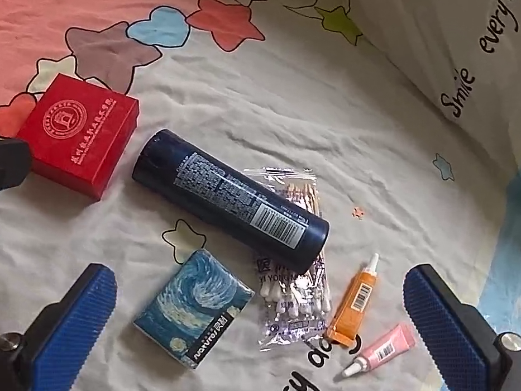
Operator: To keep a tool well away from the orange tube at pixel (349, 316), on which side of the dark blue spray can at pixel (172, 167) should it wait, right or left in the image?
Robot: left
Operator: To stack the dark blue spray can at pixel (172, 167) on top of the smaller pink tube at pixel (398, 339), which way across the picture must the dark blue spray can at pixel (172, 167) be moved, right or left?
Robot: right
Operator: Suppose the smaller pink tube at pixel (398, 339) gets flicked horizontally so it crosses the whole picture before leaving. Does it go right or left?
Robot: left
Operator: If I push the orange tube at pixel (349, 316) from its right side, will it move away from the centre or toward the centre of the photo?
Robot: toward the centre
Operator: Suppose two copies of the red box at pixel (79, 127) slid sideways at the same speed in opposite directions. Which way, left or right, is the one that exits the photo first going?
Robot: left
